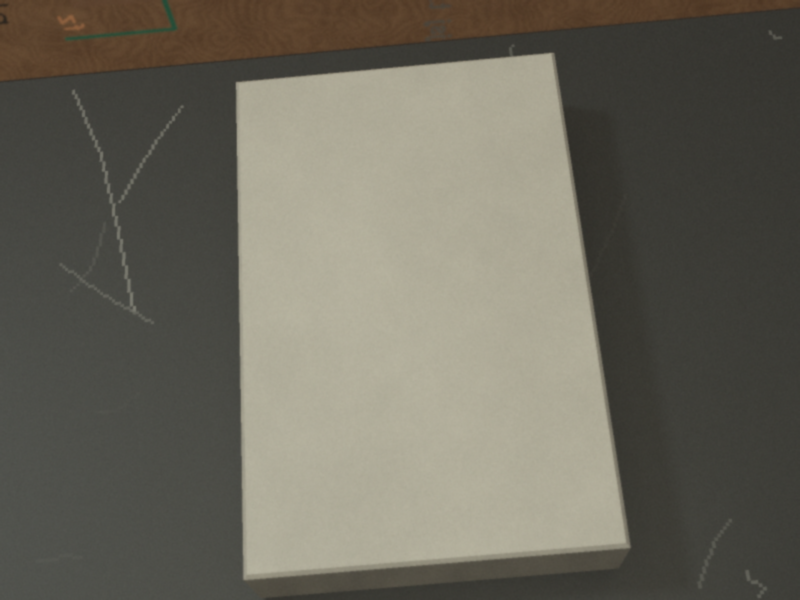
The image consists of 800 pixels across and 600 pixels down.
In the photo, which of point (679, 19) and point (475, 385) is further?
point (679, 19)

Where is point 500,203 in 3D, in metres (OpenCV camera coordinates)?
(0.022, -0.021, 0.248)

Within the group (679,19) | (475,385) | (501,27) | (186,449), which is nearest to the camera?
(475,385)

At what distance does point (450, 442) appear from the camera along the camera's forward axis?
227mm

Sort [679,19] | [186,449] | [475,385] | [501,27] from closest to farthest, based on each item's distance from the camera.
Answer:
[475,385]
[186,449]
[679,19]
[501,27]

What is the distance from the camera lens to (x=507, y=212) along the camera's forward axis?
24.7 cm

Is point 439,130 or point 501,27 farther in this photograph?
point 501,27

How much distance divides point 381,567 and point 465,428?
0.03 m

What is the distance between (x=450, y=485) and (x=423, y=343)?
3.0 centimetres

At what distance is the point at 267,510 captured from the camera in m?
0.22

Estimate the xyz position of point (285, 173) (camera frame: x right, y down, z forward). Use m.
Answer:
(-0.025, -0.028, 0.254)

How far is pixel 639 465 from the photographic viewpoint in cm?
24.4

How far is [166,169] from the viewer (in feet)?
0.92

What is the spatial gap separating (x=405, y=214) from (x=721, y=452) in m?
0.08

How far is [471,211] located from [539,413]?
47mm

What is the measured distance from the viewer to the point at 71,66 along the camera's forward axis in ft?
2.25

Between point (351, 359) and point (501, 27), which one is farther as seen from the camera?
point (501, 27)

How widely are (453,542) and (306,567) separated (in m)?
0.03

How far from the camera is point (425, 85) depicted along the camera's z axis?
0.26 meters

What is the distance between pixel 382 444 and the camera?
227 mm

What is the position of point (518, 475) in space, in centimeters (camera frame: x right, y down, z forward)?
(2.3, 3.4, 22.3)

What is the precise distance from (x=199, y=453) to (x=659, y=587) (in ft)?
0.33

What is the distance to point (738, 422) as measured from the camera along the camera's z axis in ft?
0.81
